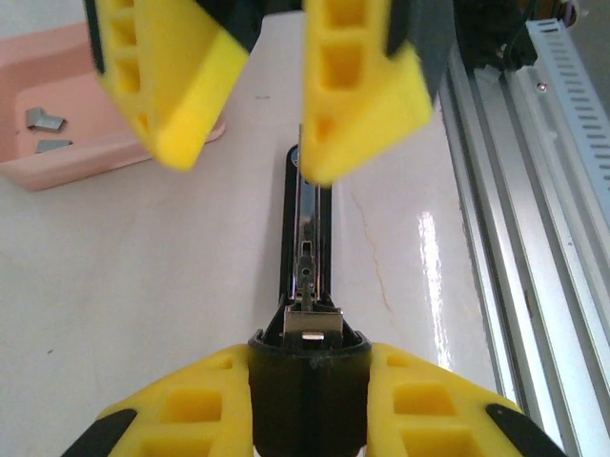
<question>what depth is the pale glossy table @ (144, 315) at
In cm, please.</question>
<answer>~24.8cm.</answer>
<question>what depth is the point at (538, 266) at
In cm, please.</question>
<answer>~27.2cm.</answer>
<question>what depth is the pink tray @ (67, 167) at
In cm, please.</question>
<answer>~27.1cm.</answer>
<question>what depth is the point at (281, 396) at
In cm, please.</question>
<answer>~7.0cm.</answer>
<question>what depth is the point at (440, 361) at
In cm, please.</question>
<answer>~24.1cm.</answer>
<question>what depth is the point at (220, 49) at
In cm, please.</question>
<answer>~13.7cm.</answer>
